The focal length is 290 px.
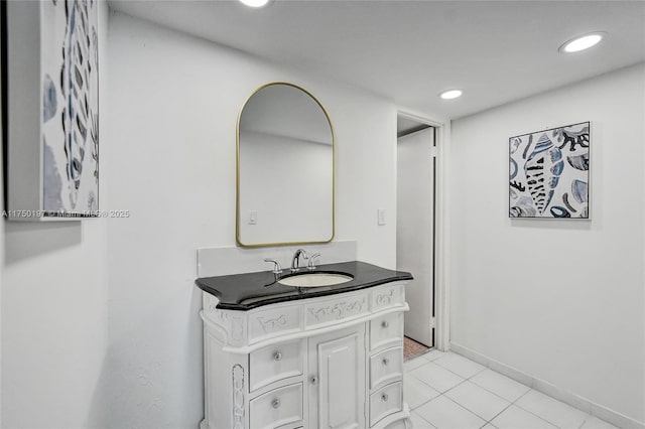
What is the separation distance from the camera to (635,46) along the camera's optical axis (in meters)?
1.56

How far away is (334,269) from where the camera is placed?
1.80 meters

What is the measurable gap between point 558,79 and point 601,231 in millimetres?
1049

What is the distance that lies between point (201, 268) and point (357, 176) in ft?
3.98

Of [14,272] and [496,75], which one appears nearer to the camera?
[14,272]

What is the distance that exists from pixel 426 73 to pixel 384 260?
1362 mm

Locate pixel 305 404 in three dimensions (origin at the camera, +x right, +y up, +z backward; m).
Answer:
(-0.08, -0.86, -1.30)

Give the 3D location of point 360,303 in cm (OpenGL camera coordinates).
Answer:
(19, -45, -146)

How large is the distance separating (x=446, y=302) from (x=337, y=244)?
1.48 meters

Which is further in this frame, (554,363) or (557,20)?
(554,363)

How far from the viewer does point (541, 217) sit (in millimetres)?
2123

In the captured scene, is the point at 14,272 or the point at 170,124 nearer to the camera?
the point at 14,272

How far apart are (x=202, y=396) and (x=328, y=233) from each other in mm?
1165

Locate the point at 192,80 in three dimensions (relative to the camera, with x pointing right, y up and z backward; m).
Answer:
(-0.69, 0.71, -1.52)

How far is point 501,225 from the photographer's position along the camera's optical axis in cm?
238

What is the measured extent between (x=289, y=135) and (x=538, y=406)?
2.49 meters

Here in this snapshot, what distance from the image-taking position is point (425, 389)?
2162 millimetres

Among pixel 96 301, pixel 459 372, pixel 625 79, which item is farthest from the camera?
pixel 459 372

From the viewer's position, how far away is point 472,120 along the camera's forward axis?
8.57 ft

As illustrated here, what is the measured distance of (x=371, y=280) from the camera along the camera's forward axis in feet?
4.95

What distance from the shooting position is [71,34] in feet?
2.23

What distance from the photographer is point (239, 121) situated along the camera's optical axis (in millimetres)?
1636

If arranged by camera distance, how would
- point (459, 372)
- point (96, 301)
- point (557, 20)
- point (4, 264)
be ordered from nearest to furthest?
point (4, 264), point (96, 301), point (557, 20), point (459, 372)
